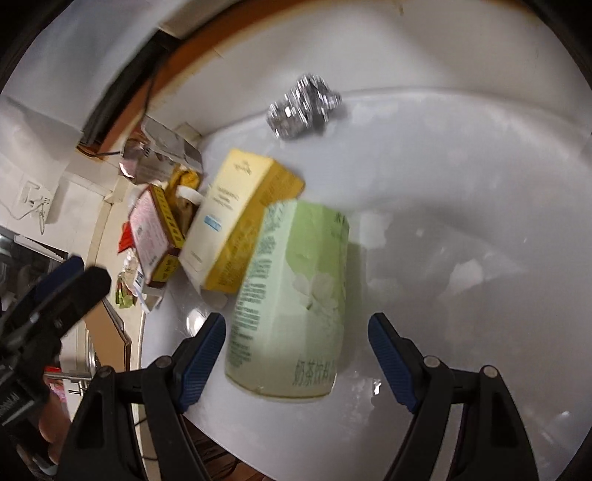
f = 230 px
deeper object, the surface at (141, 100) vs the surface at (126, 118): The surface at (126, 118)
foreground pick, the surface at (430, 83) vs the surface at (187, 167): The surface at (430, 83)
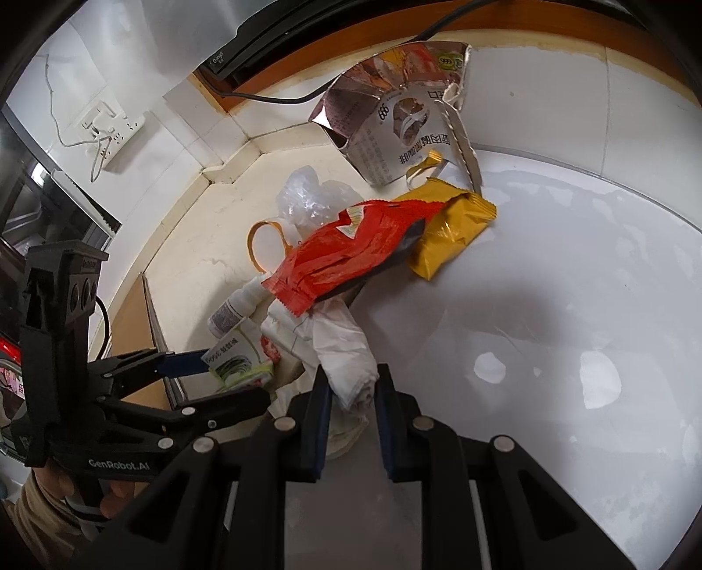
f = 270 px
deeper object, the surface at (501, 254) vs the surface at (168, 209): The surface at (168, 209)
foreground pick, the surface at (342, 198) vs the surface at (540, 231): The surface at (540, 231)
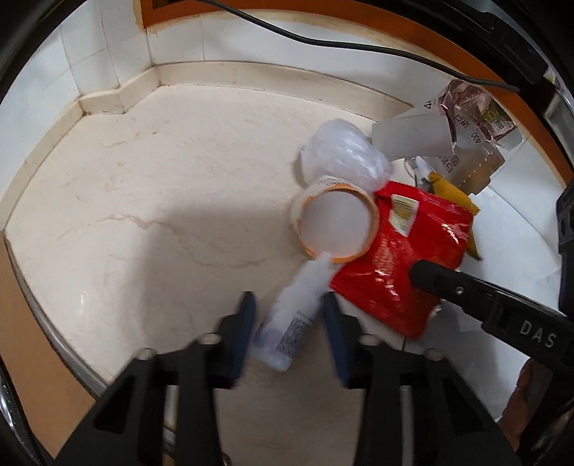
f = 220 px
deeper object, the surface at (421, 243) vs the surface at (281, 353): The surface at (421, 243)
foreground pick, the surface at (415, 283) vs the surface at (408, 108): The surface at (415, 283)
